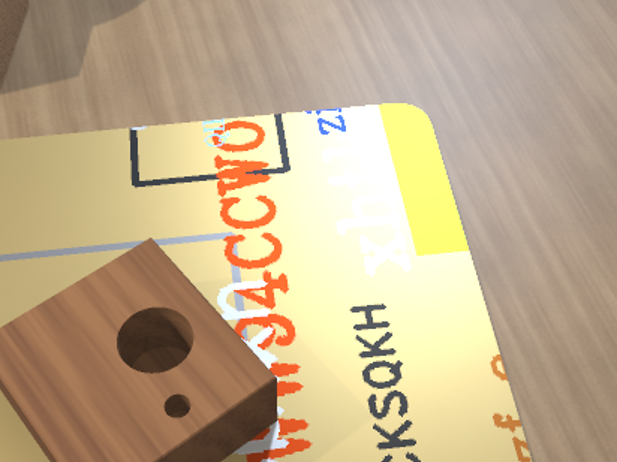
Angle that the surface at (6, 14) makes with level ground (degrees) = 90
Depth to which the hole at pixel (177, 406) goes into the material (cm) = 1.1
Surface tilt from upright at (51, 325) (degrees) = 90
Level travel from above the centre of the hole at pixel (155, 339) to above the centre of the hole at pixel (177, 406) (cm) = 2.3
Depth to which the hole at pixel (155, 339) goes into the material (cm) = 2.4
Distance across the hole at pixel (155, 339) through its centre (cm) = 2.3
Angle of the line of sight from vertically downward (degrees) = 38
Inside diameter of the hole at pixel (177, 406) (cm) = 0.7
